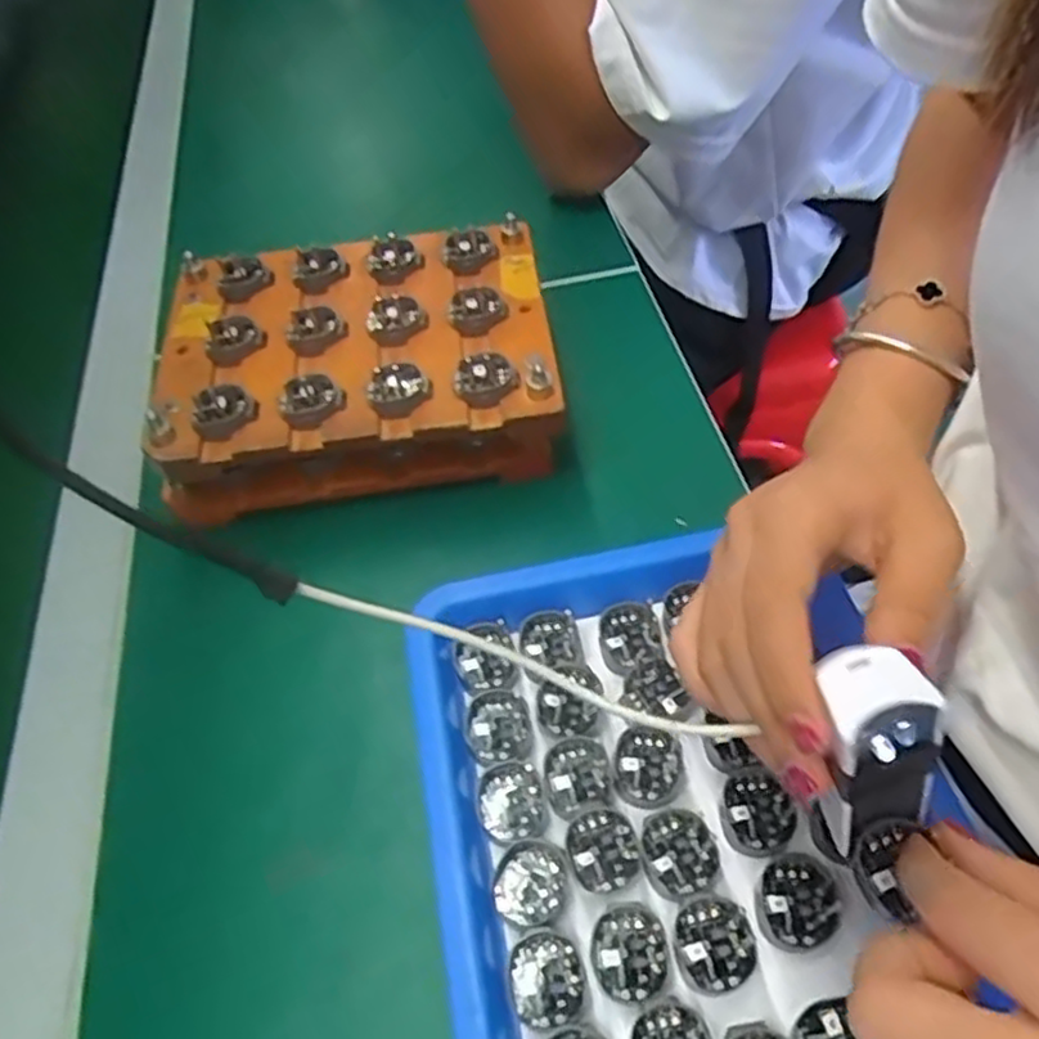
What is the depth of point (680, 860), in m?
0.287
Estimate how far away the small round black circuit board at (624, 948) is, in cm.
27.4
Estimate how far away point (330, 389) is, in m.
0.395
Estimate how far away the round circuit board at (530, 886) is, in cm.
29.0
